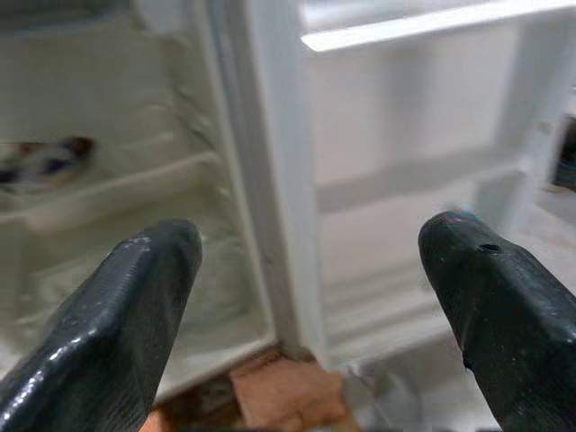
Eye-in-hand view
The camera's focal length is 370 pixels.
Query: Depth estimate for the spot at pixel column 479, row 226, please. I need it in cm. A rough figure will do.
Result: The spot at pixel column 479, row 226 lies at roughly 8cm from the camera.
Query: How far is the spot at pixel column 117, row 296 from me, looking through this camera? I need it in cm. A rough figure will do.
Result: Measured from the camera, the spot at pixel column 117, row 296 is 6cm away.
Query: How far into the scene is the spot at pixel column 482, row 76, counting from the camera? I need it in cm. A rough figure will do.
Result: From the lens, the spot at pixel column 482, row 76 is about 49cm away.
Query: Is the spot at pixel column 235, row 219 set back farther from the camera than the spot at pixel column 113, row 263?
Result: Yep
